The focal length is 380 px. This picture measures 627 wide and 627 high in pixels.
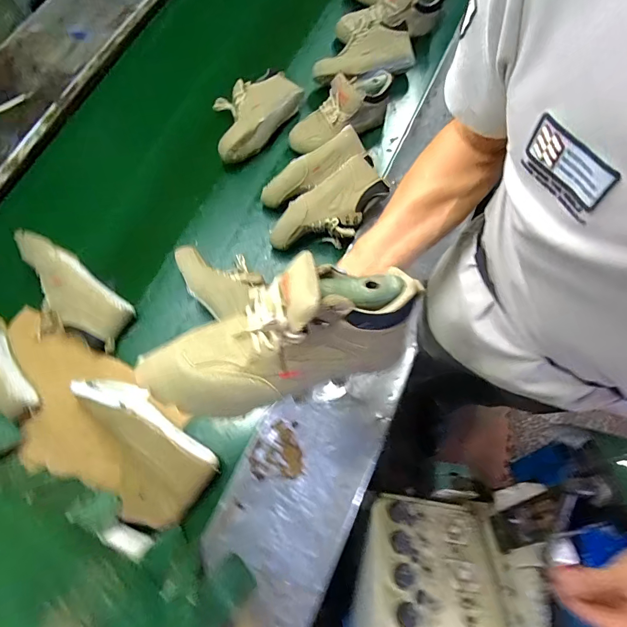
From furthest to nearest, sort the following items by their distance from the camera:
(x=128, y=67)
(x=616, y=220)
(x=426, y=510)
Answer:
(x=128, y=67) > (x=426, y=510) > (x=616, y=220)

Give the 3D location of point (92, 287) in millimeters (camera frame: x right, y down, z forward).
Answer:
(-451, -52, 784)

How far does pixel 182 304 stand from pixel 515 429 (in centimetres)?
127.0

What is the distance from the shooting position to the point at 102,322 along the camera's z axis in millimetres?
767

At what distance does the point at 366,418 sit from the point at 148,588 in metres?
0.452

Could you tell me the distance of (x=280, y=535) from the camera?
27.33 inches

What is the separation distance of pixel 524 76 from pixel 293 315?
0.243 m

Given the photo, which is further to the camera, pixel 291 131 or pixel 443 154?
pixel 291 131

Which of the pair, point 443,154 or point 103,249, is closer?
point 443,154

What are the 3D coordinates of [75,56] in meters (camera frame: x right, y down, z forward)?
(-0.600, -0.648, 0.969)

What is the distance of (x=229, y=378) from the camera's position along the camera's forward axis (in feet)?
1.302

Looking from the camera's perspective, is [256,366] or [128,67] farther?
[128,67]

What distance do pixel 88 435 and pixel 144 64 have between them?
100.5cm

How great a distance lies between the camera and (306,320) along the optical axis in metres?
0.351

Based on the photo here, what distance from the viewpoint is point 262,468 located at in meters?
0.716

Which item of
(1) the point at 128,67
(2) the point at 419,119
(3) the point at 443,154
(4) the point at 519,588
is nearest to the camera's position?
(3) the point at 443,154

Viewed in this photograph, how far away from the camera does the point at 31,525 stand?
1.913 ft

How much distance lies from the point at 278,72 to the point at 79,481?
3.288ft

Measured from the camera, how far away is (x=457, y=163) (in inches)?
17.74

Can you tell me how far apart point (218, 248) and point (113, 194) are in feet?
1.737

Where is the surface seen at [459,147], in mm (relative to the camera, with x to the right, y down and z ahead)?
(170, -193, 447)

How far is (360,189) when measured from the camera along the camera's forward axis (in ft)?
2.688

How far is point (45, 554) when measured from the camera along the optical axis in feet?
1.777
